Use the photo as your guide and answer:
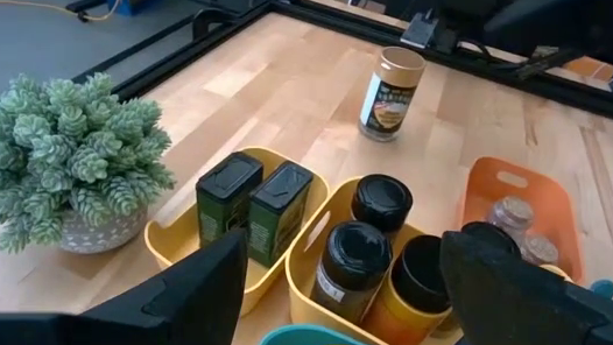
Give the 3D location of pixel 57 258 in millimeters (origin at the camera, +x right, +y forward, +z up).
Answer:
(-217, 320, -75)

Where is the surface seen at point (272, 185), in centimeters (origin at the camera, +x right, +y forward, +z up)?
(-2.8, 30.5, -1.1)

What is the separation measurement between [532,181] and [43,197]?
1.558 feet

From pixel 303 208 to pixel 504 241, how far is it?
16.3 cm

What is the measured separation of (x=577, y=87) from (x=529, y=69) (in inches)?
4.16

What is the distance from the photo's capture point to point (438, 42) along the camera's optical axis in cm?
75.8

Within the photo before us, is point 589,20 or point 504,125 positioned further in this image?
point 504,125

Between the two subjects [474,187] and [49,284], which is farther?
[474,187]

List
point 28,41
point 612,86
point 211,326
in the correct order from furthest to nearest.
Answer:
point 28,41 > point 612,86 > point 211,326

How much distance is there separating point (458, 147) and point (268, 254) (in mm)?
349

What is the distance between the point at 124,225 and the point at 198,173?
0.407ft

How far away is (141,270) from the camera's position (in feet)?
1.06

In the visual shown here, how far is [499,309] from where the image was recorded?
0.08 metres

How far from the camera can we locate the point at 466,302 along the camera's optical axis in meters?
0.09

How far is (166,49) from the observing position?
2345 mm

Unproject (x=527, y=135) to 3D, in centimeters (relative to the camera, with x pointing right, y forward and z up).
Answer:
(34.8, 60.0, 5.8)

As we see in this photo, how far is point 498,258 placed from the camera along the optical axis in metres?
0.08

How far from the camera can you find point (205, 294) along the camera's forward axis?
0.07 m

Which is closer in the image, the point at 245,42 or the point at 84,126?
the point at 84,126

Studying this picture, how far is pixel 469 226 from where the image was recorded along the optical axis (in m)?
0.28

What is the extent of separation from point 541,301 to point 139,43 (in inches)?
104.04

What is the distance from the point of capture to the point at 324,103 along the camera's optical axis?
1.881 ft

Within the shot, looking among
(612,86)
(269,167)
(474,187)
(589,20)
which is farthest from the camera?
(612,86)
